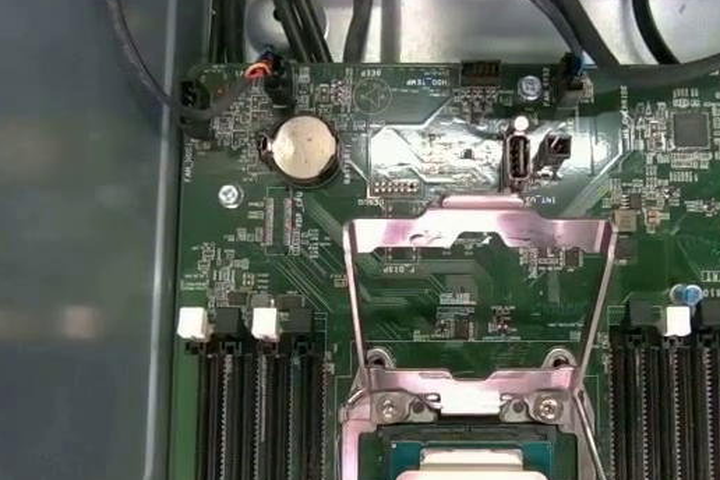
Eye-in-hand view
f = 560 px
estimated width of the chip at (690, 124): 1.2 cm.
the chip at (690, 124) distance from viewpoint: 17.6 cm.
